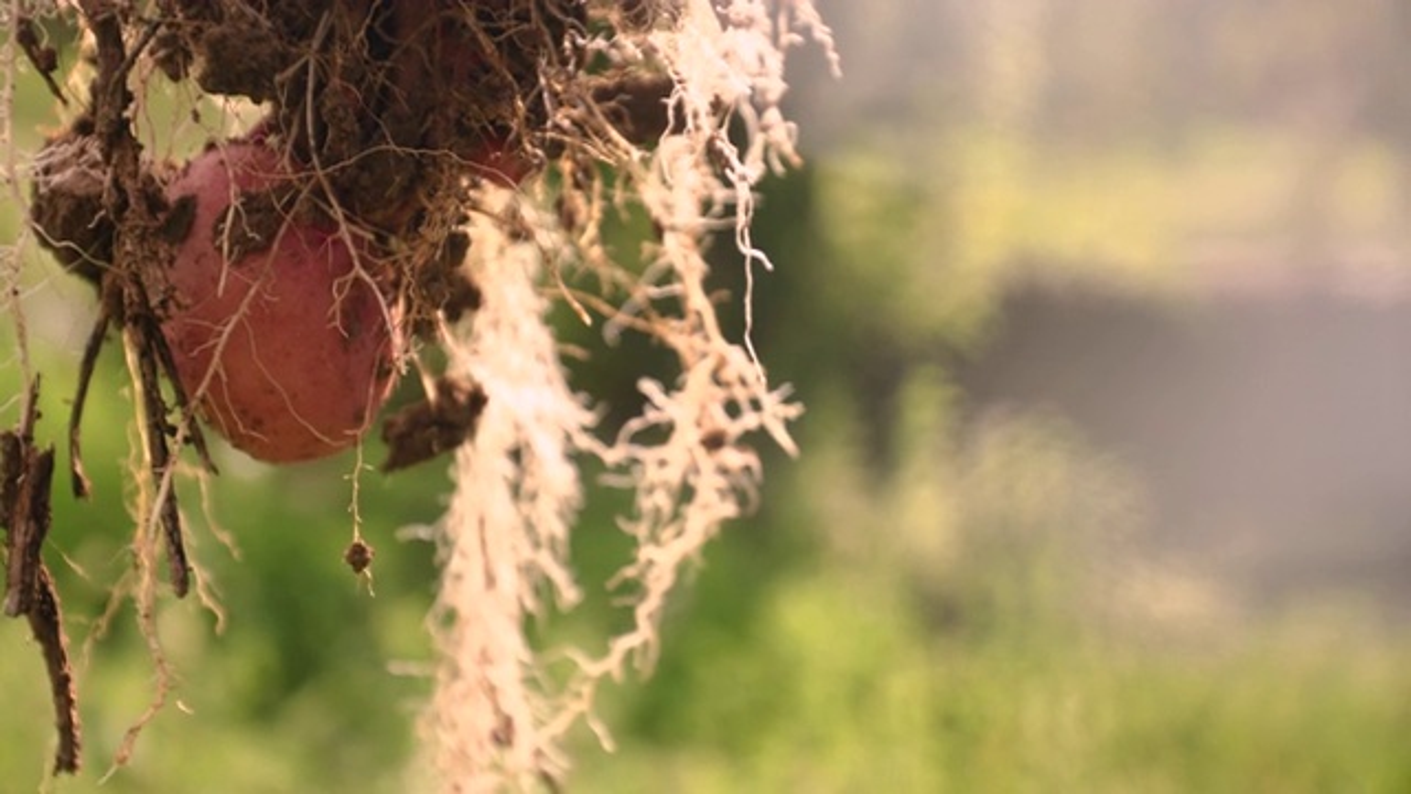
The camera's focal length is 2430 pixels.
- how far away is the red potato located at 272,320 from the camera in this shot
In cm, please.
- around 46.4 cm
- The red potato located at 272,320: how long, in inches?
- around 2.4 in
